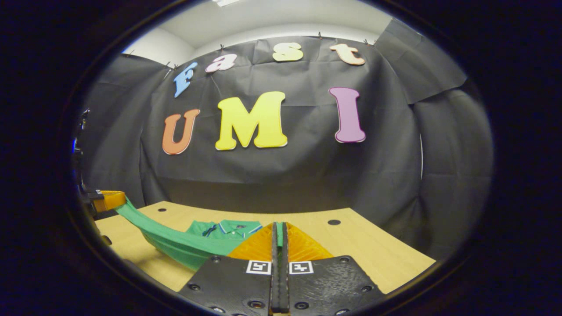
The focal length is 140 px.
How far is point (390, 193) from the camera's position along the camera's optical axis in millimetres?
522

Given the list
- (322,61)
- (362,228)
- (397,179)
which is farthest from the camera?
(322,61)

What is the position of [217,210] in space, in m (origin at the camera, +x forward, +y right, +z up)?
(0.636, -0.332, -0.287)

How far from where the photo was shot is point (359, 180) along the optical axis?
0.581 m

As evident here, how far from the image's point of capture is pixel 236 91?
645mm

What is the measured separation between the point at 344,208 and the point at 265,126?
588mm

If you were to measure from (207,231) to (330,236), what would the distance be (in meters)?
0.436

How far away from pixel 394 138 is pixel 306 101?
48.1cm

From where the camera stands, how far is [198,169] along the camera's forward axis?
24.28 inches

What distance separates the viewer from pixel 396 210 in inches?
19.65

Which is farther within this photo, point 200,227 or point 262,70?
point 262,70

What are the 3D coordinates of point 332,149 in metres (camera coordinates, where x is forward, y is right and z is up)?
(0.573, 0.217, 0.062)

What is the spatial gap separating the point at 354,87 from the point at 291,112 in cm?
38.3

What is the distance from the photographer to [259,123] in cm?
60.9

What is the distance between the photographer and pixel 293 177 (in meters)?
0.593

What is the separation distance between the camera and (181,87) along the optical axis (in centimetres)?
68.4

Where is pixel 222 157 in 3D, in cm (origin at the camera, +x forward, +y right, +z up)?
(61.3, -27.7, 2.3)

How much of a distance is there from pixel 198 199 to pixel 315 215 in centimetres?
59.5

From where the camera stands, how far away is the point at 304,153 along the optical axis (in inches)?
22.84

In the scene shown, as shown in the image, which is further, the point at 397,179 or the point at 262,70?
the point at 262,70

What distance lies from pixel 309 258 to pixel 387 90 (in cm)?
89.1

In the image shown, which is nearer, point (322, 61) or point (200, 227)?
point (200, 227)

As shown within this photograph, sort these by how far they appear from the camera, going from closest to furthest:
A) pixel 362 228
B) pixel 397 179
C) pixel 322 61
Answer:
pixel 362 228 < pixel 397 179 < pixel 322 61
